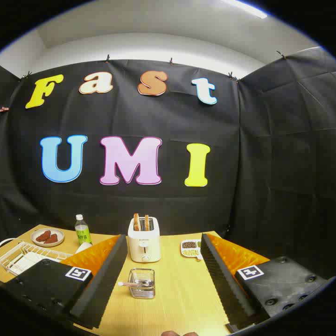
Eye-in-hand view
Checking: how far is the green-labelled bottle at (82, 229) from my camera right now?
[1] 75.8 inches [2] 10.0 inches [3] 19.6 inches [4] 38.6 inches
3
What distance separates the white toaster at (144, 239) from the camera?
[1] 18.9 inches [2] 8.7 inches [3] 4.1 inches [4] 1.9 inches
1
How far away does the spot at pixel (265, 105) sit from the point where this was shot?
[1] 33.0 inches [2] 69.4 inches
1
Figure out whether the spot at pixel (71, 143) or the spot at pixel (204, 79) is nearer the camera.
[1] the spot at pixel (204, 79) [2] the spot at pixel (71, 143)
2
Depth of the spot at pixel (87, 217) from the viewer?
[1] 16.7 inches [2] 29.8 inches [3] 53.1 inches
2
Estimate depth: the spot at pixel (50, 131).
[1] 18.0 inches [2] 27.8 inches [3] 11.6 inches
2
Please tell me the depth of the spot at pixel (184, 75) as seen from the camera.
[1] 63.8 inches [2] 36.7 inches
2
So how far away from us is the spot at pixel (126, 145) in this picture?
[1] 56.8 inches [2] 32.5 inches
2
